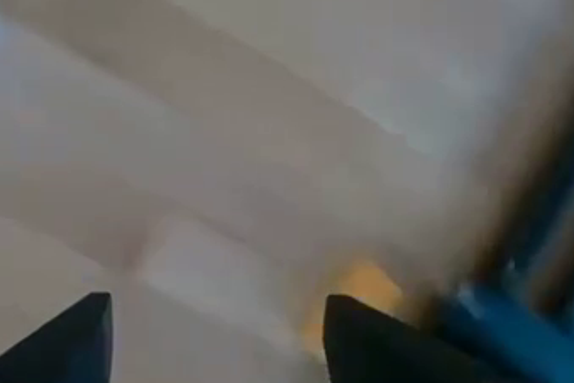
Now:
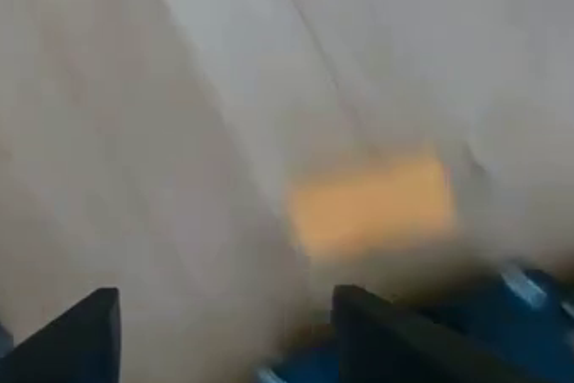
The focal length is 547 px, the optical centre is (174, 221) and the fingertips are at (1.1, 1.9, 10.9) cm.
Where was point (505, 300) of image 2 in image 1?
[474, 320]
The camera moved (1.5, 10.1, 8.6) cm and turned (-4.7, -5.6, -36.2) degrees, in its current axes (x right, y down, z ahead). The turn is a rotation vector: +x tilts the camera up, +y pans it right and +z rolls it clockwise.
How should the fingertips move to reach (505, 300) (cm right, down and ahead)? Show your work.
In image 1: (474, 320)
Lens distortion: small
With the camera's turn undone = (474, 320) rotated by (4.7, 5.6, 36.2) degrees = (427, 459)
Parallax in y = 459 − 300 = 159 px
Pixels from centre = 459 − 221 = 238 px
Depth = (focal length × move down − pixels from centre × move ahead) / parallax = (547 × 10.1 − 238 × 8.6) / 159 = (5524.7 − 2046.8) / 159 = 3477.9 / 159 = 21.9 cm
Right of the camera = (x − centre x) × depth / focal length = (505 − 174) × 21.9 / 547 = 13.3 cm
Down from the camera = (y − centre y) × depth / focal length = (300 − 221) × 21.9 / 547 = 3.2 cm
Offset = (right, down, depth) − fingertips = (13.3, 3.2, 21.9) − (1.1, 1.9, 10.9) = (12.2, 1.3, 11.0) cm
Would the fingertips close on that exact spot? no
